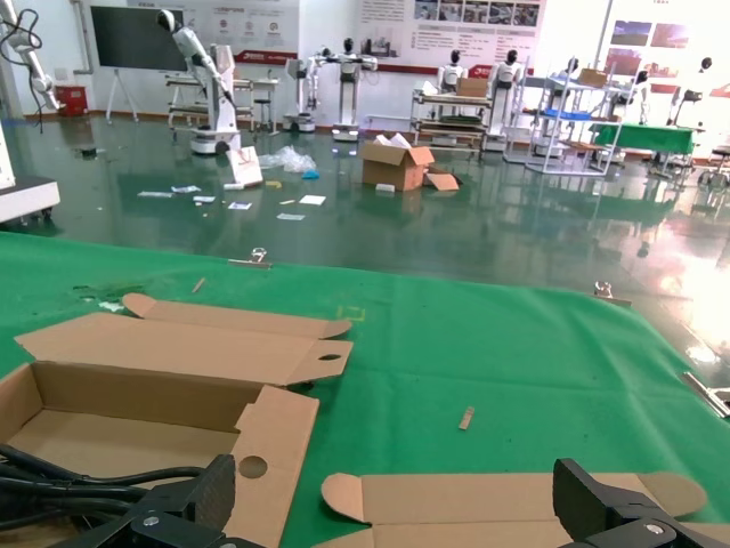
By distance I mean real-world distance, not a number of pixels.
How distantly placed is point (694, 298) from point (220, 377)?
274.4 centimetres

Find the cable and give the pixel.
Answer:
[64, 474]

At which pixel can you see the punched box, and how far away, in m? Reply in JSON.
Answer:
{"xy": [274, 422], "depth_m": 0.343}

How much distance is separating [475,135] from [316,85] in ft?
6.700

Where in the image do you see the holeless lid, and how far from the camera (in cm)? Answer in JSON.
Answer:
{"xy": [492, 497], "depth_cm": 35.4}

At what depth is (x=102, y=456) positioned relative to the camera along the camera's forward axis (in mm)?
371

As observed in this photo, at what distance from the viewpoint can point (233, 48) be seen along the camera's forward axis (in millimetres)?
5297

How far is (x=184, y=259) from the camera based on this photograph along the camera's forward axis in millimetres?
751

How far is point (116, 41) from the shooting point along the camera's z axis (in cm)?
521.7

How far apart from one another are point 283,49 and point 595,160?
384.9 cm

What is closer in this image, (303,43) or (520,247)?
(520,247)

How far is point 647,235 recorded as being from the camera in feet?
10.746

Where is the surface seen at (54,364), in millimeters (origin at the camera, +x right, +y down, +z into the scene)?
(-282, 79, 397)

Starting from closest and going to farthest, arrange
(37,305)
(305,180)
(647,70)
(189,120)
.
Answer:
(37,305)
(305,180)
(647,70)
(189,120)

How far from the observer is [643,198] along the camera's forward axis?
4.179 meters

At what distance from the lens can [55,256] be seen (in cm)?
71.6

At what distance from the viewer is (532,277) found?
8.394ft

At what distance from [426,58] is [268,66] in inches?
74.63

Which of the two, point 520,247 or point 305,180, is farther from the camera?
point 305,180

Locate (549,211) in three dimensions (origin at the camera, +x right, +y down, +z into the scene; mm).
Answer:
(1490, -534, 3654)
